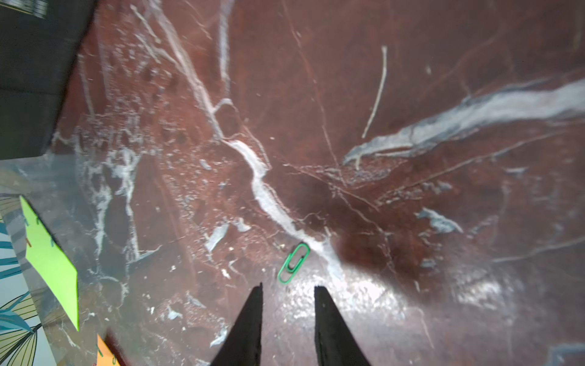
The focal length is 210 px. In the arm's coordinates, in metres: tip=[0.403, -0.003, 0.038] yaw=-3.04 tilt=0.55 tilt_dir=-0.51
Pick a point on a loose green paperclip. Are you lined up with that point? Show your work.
Loose green paperclip: at (294, 263)
Going straight down, the gripper lands at: (309, 268)
Gap right in the picture: about -0.009 m
Gap up in the picture: about 0.000 m
Picture right, in the arm's axes = (cos(yaw), sin(yaw)) = (cos(-3.04), sin(-3.04)) = (-0.995, -0.101)
Picture up, in the arm's axes = (-sin(yaw), cos(yaw)) = (0.101, -0.995)
Move = gap right * picture right + gap up * picture up = -0.009 * (-0.995, -0.101) + 0.000 * (0.101, -0.995) = (0.009, 0.001) m
Target = tip + move = (0.403, -0.003) + (0.009, 0.001) = (0.412, -0.002) m
Length of the move = sqrt(0.009^2 + 0.001^2) = 0.009 m
Lined up (within 0.02 m)? 0.009 < 0.02, so yes
